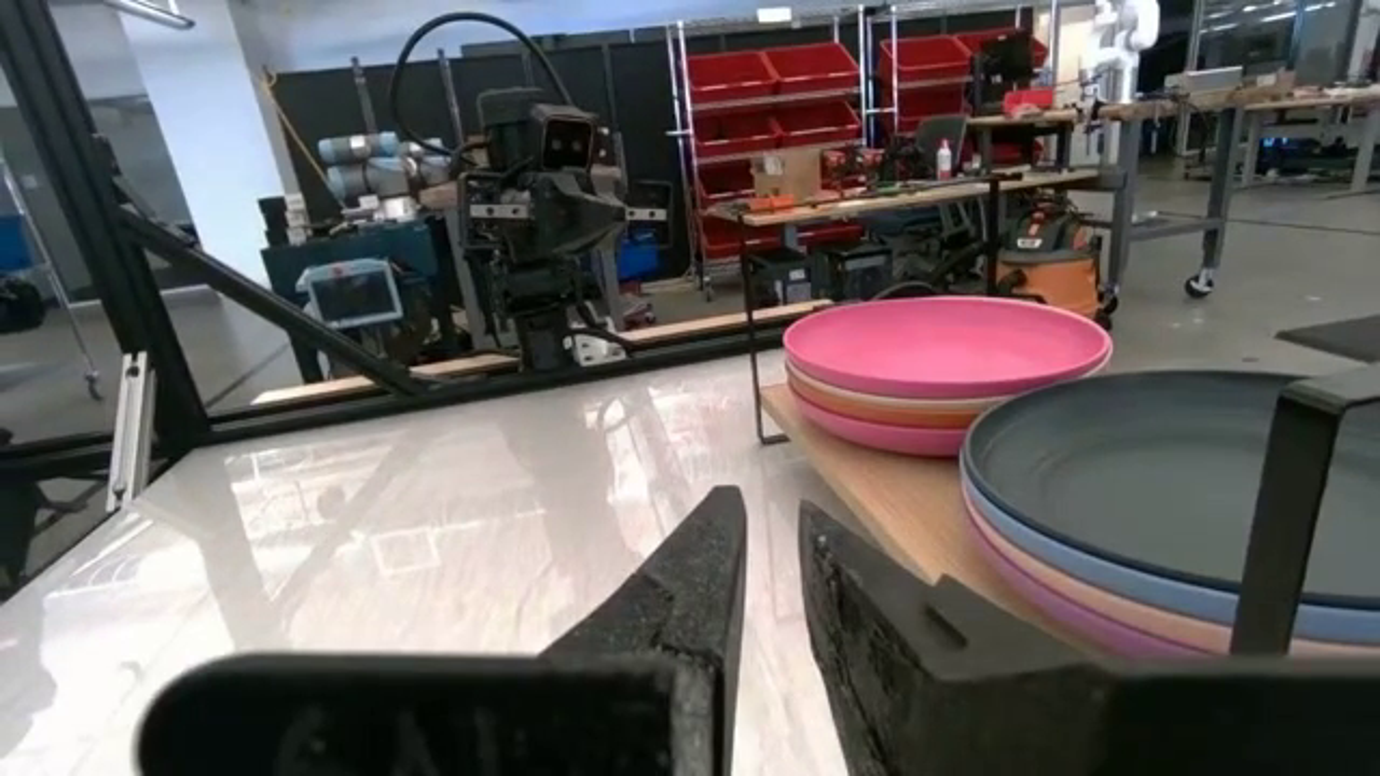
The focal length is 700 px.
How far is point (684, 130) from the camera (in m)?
3.580
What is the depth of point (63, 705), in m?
0.349
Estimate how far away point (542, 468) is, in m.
0.545
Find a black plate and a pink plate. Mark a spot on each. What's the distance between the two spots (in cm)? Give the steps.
Black plate: at (1113, 460), depth ≈ 32.5 cm
Pink plate: at (941, 345), depth ≈ 48.4 cm
Offset in the image plane ≈ 6.9 cm
Depth offset = 48.4 - 32.5 = 15.9 cm
Total distance = √(offset in the image plane² + depth offset²) = √(6.9² + 15.9²) = 17.3 cm
